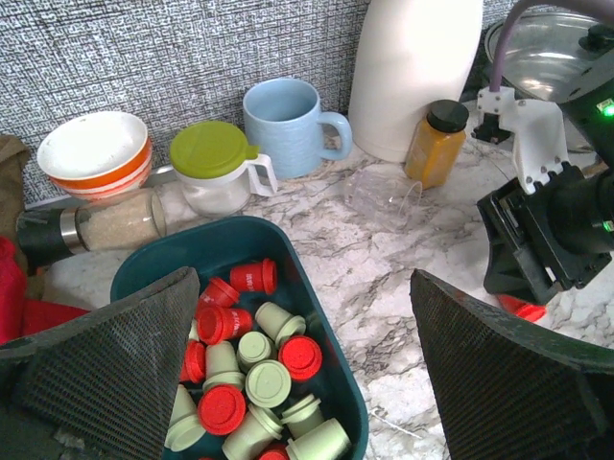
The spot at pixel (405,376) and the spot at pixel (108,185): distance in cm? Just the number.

35.5

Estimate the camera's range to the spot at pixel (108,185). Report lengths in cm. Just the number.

39.4

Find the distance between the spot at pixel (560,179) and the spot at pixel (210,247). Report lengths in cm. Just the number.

31.7

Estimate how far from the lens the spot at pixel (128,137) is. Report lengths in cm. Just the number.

44.6

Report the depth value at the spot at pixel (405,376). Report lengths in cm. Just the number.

34.8

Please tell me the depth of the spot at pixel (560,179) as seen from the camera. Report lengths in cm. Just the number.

29.7

